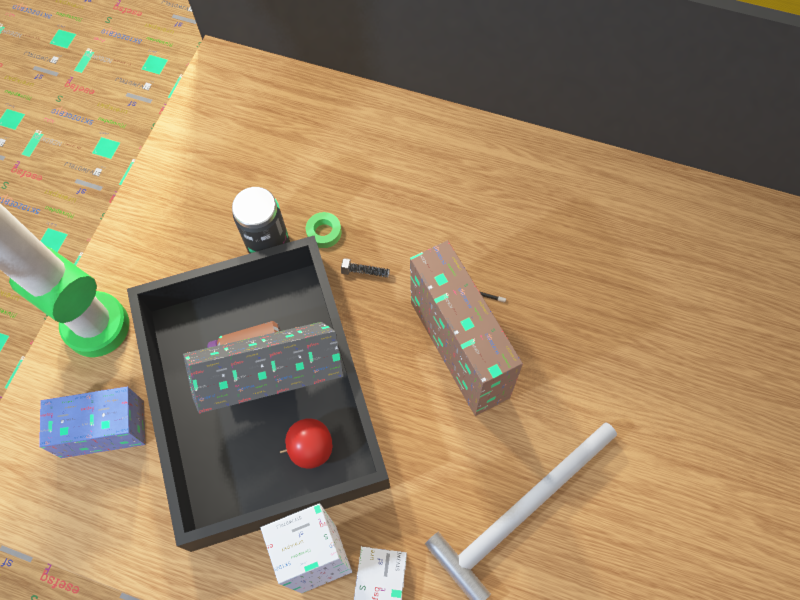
So how far away from us is the box at (463, 328) in this picture? A rough figure will do.
43 inches
39 inches: is pixel (30, 326) farther than that from the camera? Yes or no?
Yes
Nearer to camera: pixel (277, 546), or the bolt at (363, 269)?
Pixel (277, 546)
Q: distance between the bolt at (363, 269) and pixel (30, 326)? A rough figure will do.
49 inches
Guess how far pixel (687, 405) is from the lens. A rough figure will do.
48 inches
I want to know how far pixel (46, 506) is from the camera. A rough figure will do.
46 inches
